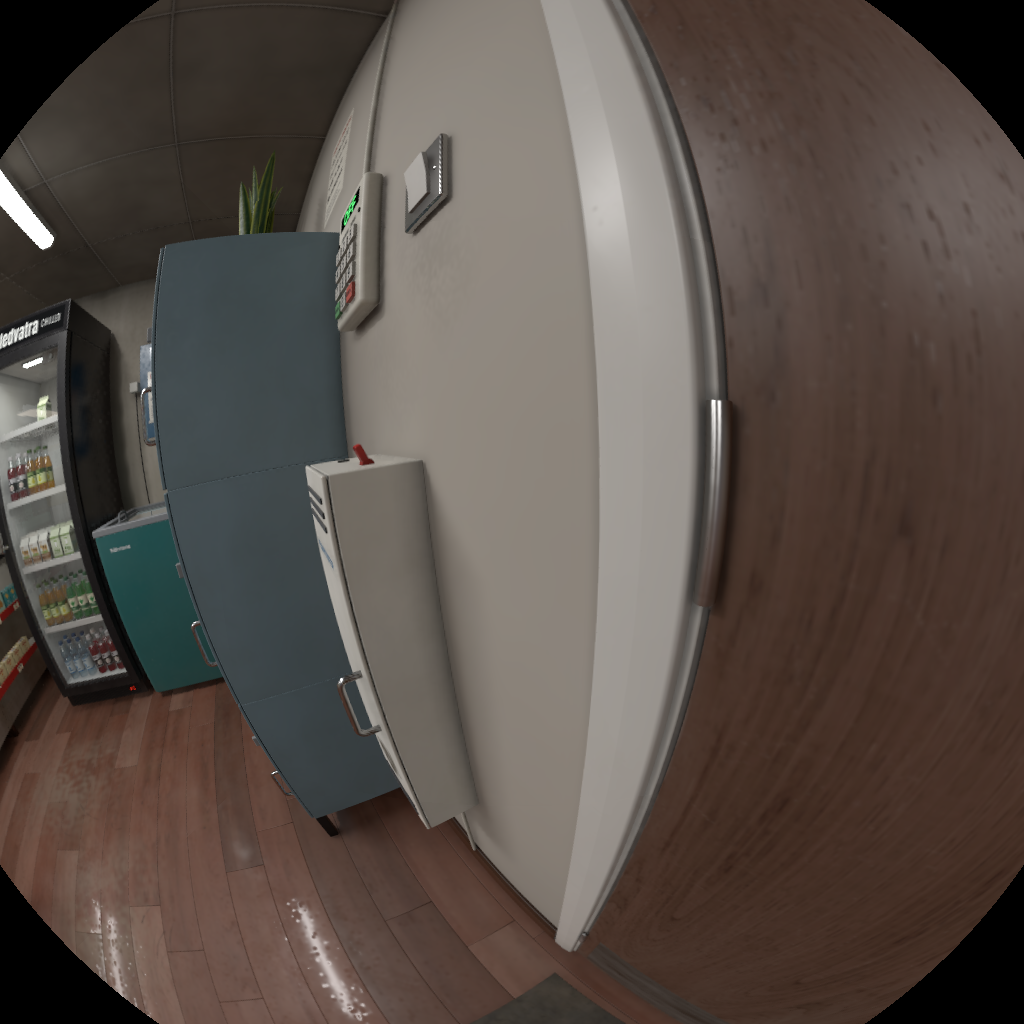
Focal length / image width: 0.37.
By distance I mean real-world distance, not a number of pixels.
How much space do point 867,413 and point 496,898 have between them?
1.139 m

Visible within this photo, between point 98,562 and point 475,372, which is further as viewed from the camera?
point 98,562

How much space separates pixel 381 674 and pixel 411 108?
72.3cm

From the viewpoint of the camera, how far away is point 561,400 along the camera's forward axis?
8.14 inches

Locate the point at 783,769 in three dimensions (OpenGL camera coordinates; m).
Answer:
(0.138, -0.131, -0.123)

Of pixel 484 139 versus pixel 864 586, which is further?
pixel 484 139

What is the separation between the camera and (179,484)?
46.8cm

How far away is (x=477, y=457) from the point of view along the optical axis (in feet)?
0.957

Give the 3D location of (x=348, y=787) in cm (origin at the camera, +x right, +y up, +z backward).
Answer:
(-43.8, -73.9, -74.8)

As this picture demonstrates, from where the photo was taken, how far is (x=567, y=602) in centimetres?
23.8

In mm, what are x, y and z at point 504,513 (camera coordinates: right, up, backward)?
(-6, -1, -277)

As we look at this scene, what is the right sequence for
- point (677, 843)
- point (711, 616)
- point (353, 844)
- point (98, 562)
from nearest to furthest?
point (711, 616) → point (677, 843) → point (353, 844) → point (98, 562)

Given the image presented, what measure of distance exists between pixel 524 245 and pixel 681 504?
7.33 inches

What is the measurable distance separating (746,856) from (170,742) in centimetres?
192.0

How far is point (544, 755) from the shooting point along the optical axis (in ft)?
1.002

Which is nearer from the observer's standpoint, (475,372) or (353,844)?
(475,372)

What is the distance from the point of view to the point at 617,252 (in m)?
0.136

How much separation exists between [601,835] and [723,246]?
0.410 metres

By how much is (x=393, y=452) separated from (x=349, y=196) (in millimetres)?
572

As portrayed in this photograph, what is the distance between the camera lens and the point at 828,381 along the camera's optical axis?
9.5 cm

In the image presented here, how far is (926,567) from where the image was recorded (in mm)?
73

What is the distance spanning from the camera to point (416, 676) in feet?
1.359

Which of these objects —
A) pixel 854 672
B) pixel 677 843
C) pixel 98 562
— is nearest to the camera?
pixel 854 672
